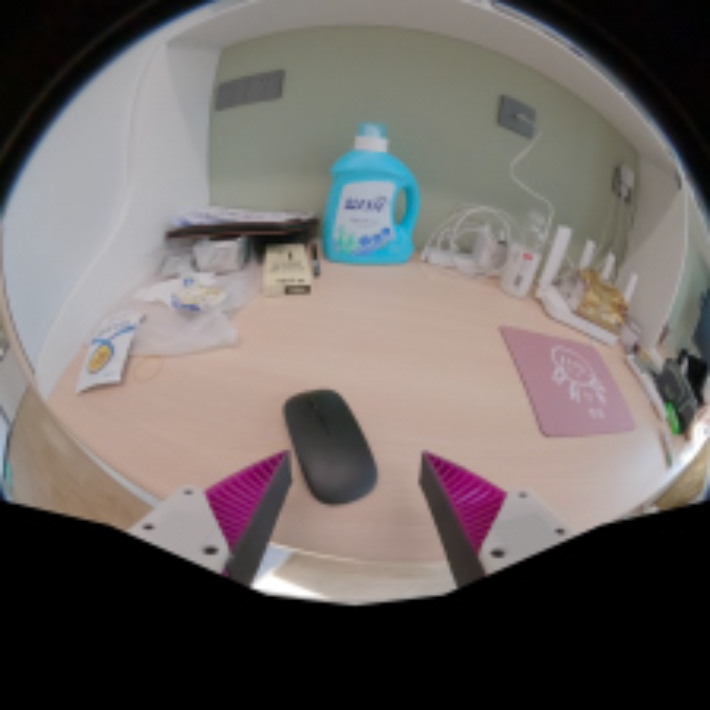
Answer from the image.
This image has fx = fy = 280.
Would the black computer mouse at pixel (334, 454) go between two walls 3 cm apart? no
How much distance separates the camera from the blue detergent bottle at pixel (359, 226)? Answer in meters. Roughly 0.458 m from the viewpoint.
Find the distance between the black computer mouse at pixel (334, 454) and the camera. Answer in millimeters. It's about 197 mm away.
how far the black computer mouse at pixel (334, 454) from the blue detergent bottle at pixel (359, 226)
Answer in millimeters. Roughly 399 mm.
